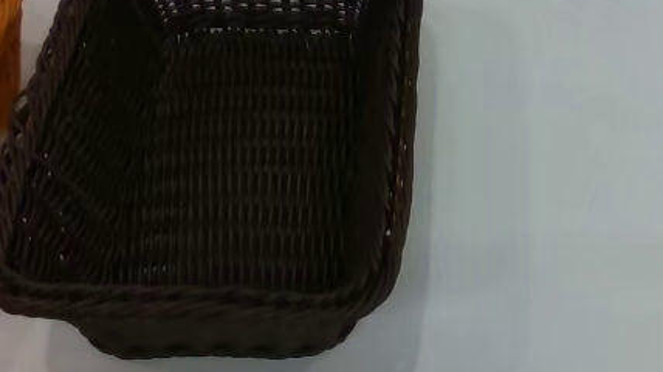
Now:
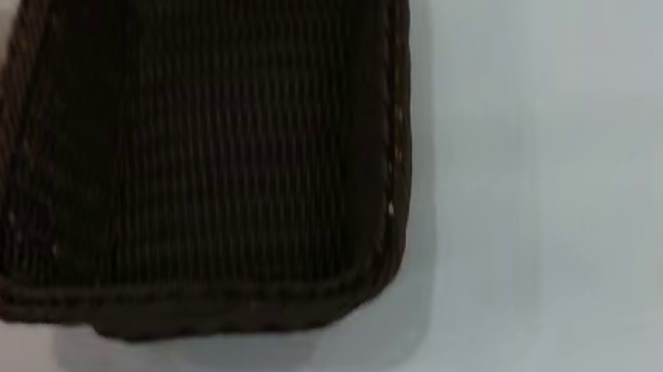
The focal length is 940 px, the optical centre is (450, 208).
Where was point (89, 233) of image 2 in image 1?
[94, 247]
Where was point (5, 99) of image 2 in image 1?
[30, 110]
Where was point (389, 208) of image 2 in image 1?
[387, 232]
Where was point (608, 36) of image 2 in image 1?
[604, 103]
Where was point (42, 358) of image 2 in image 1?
[35, 365]
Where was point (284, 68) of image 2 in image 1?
[295, 111]
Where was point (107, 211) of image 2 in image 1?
[113, 230]
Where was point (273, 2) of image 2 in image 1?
[289, 51]
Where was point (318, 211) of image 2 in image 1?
[317, 244]
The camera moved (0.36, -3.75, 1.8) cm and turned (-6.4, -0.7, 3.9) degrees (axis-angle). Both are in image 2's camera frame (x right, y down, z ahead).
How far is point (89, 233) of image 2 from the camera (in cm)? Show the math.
In image 1: (94, 247)
Lens distortion: small
With the camera's turn undone = (94, 247) rotated by (6.4, 0.7, -3.9) degrees = (107, 166)
Parallax in y = 166 − 233 = -67 px
Pixels from centre = 166 − 208 = -42 px
Depth = (focal length × move down − pixels from centre × move ahead) / parallax = (940 × (-3.75) − (-42) × 1.8) / (-67) = (-3525 − (-75.6)) / (-67) = -3449.4 / (-67) = 51.5 cm
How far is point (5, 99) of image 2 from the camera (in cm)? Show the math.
In image 1: (30, 110)
Lens distortion: small
With the camera's turn undone = (30, 110) rotated by (6.4, 0.7, -3.9) degrees = (28, 32)
Parallax in y = 32 − 99 = -67 px
Pixels from centre = 32 − 208 = -176 px
Depth = (focal length × move down − pixels from centre × move ahead) / parallax = (940 × (-3.75) − (-176) × 1.8) / (-67) = (-3525 − (-316.8)) / (-67) = -3208.2 / (-67) = 47.9 cm
